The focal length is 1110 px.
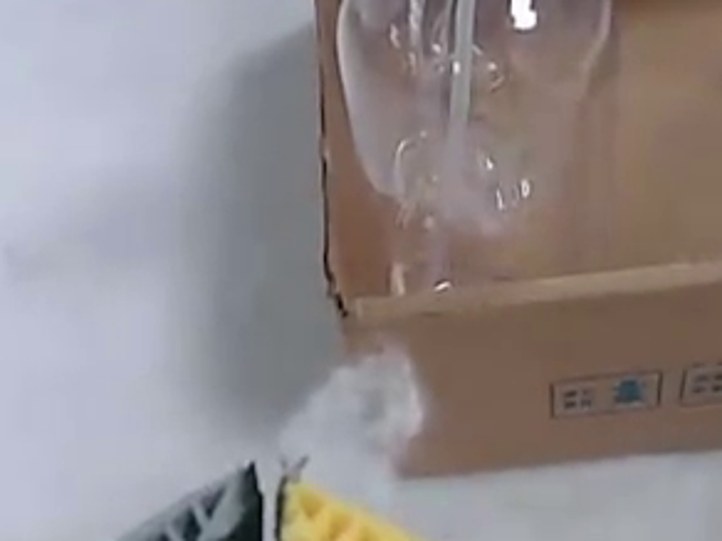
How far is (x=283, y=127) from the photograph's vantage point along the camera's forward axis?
0.27 m

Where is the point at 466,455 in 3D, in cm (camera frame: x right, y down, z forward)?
(1.9, 3.3, 20.0)

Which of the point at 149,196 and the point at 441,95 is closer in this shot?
the point at 441,95

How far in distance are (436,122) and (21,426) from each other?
0.11 m

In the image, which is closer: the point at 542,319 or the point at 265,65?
the point at 542,319

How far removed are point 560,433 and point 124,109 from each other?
0.14 metres

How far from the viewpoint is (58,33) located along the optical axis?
30.5cm

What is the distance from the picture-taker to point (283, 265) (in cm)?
24.4

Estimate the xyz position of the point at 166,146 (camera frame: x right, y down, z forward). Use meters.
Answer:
(-0.047, -0.030, 0.272)

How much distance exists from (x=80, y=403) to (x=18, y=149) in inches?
3.21

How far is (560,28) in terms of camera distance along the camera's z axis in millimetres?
155

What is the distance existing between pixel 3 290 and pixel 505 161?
132 millimetres

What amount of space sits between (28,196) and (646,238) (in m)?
0.14

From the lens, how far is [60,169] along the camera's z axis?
27.1 centimetres

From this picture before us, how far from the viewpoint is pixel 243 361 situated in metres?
0.23

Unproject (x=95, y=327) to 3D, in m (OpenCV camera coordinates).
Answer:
(-0.057, 0.012, 0.239)

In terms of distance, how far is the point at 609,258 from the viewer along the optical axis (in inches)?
9.32

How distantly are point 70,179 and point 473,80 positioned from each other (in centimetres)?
14.0

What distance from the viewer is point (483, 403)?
184 mm

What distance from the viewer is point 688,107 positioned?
26.1 centimetres
